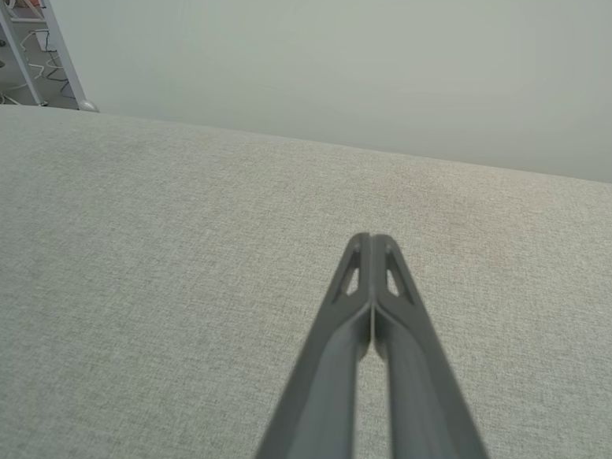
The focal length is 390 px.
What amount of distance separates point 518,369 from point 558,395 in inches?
0.97

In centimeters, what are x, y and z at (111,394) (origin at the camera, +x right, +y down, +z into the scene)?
(-10.6, 9.1, 23.1)

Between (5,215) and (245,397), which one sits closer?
(245,397)

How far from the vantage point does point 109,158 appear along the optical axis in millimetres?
417

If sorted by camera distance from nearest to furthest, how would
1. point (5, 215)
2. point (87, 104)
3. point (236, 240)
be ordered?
point (236, 240)
point (5, 215)
point (87, 104)

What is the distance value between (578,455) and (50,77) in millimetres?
2013

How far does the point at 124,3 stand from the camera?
2.162ft

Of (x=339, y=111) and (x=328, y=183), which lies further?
(x=339, y=111)

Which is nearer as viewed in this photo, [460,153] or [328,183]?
[328,183]

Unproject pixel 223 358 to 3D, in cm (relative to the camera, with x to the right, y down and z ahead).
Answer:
(-4.8, 7.6, 24.1)

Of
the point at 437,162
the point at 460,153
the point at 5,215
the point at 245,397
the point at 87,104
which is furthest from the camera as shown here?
the point at 87,104

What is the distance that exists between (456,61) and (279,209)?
375 millimetres

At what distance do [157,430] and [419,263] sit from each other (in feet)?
0.644

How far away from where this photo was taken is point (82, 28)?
2.374 ft

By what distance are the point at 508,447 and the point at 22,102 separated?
1.734 m

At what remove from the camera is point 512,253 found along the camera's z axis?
29.9 centimetres

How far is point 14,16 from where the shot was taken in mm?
2278

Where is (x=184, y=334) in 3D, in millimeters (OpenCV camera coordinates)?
(-74, 65, 254)

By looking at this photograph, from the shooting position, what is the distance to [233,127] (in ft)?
2.448

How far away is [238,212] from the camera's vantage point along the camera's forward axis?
0.342 m

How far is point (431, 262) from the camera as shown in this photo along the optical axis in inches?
11.50

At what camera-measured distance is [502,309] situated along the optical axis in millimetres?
256

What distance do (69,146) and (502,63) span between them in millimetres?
551
